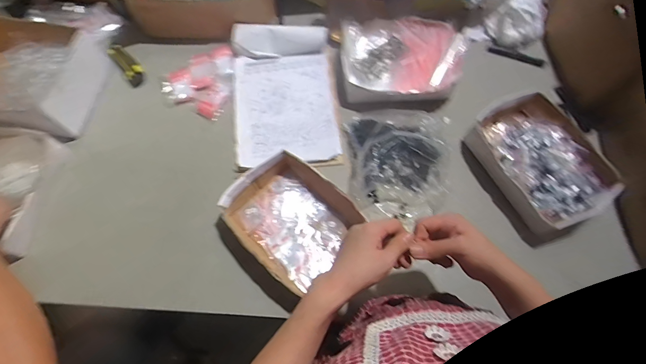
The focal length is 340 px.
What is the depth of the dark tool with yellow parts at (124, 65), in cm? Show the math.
Endpoints: (112, 44), (141, 84)
Real size: about 11.6 cm
Apparent size = sqrt((141 - 112)^2 + (84 - 44)^2) = 49 px
Depth = focal length * real size / apparent size = 340 * 11.6 / 49 = 80.5 cm
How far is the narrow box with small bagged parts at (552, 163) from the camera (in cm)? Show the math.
Endpoints: (497, 103), (586, 220)
Real size: about 28.3 cm
Apparent size = sqrt((586 - 497)^2 + (220 - 103)^2) = 147 px
Depth = focal length * real size / apparent size = 340 * 28.3 / 147 = 65.5 cm
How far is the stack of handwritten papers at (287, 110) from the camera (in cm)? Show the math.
Endpoints: (324, 52), (324, 165)
Real size: about 25.0 cm
Apparent size = 165 - 52 = 113 px
Depth = focal length * real size / apparent size = 340 * 25.0 / 113 = 75.2 cm
